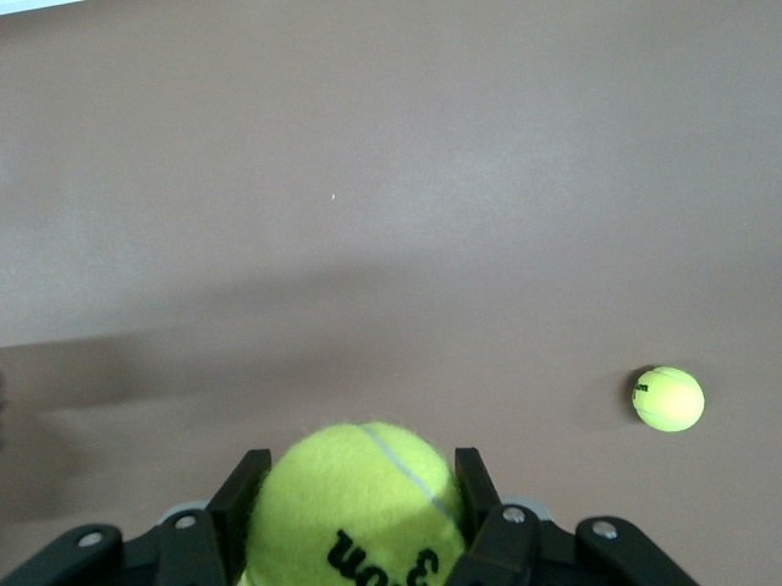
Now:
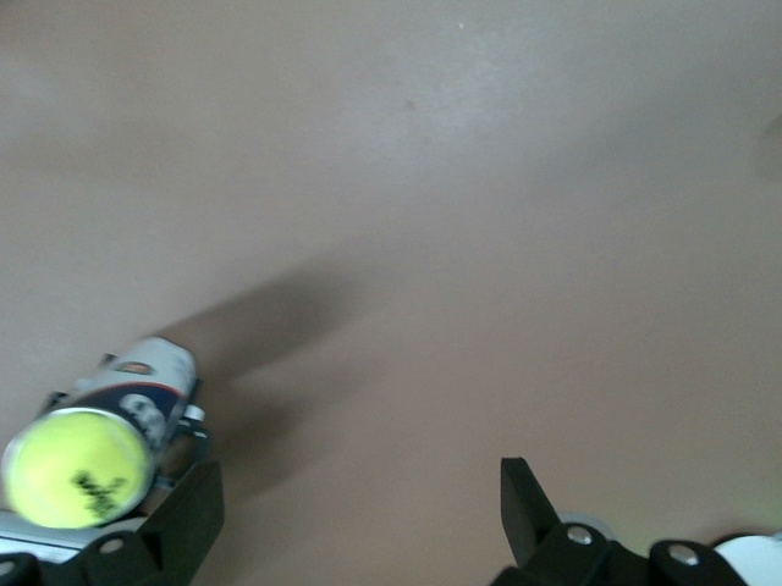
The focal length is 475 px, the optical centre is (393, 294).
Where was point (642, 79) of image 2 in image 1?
[485, 297]
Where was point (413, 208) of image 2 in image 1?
[241, 333]
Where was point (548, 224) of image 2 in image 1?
[359, 390]
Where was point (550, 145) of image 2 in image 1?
[382, 324]
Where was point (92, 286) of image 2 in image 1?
out of view
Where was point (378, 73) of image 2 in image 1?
[247, 211]
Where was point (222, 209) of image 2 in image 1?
[77, 274]
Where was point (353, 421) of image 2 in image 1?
[128, 495]
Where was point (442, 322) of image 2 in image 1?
[236, 440]
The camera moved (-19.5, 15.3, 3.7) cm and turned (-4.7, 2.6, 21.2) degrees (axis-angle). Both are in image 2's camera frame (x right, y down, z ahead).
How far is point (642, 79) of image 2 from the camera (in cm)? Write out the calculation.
In image 1: (485, 297)
Lens distortion: small
With the camera's turn undone = (485, 297) rotated by (4.7, -2.6, -21.2) degrees = (451, 229)
Shift in x = 451 − 642 = -191 px
Pixels from centre = 451 − 393 = 58 px
Depth = (focal length × move right − pixels from centre × move ahead) ÷ shift = (475 × (-19.5) − 58 × 3.7) ÷ (-191) = (-9262.5 − 214.6) ÷ (-191) = -9477.1 ÷ (-191) = 49.6 cm
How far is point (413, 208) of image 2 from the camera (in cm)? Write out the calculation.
In image 1: (241, 333)
Lens distortion: small
With the camera's turn undone = (241, 333) rotated by (4.7, -2.6, -21.2) degrees = (236, 352)
Shift in x = 236 − 413 = -177 px
Pixels from centre = 236 − 393 = -157 px
Depth = (focal length × move right − pixels from centre × move ahead) ÷ shift = (475 × (-19.5) − (-157) × 3.7) ÷ (-177) = (-9262.5 − (-580.9)) ÷ (-177) = -8681.6 ÷ (-177) = 49.0 cm
